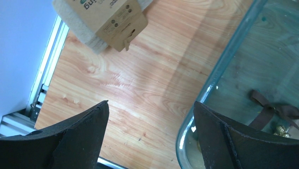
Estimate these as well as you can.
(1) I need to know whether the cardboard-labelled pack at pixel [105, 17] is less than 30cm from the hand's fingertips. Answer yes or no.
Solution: yes
